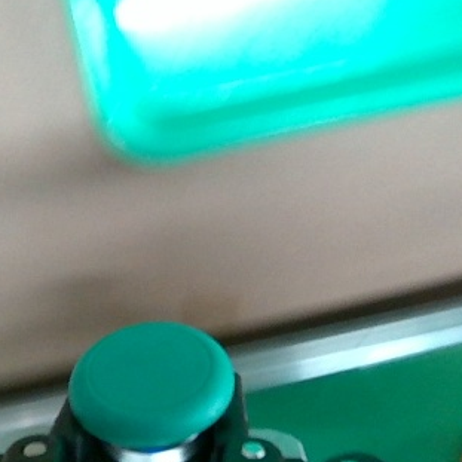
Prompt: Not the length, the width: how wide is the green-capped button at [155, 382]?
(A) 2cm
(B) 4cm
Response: B

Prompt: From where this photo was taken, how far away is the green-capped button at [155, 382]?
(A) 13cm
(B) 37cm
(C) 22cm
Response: A

